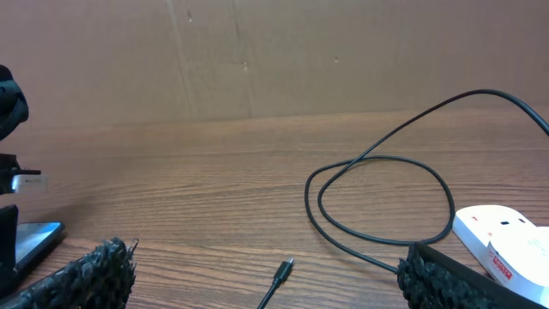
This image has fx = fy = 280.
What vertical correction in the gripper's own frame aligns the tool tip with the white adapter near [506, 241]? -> Down 3.9 inches.
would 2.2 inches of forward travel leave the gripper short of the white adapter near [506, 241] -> yep
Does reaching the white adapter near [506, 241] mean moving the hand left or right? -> Right.
